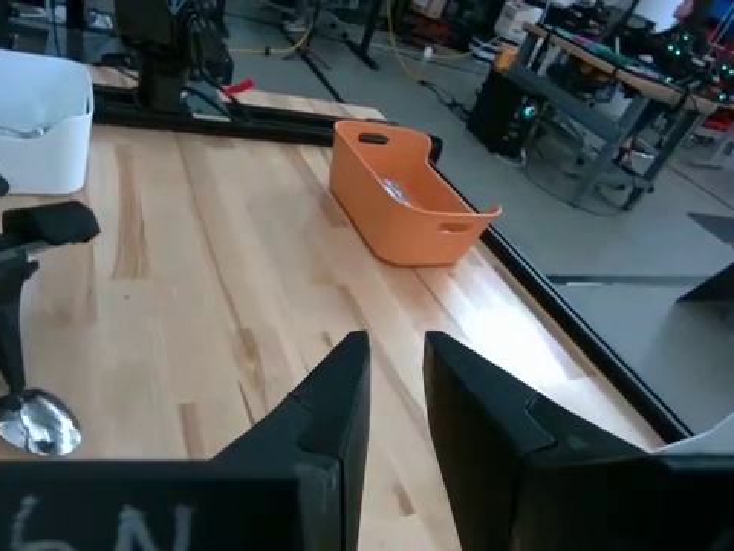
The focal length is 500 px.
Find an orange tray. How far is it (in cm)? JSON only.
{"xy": [418, 227], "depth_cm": 49.9}
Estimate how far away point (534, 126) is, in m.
3.551
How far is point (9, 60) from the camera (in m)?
0.481
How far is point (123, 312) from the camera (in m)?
0.376
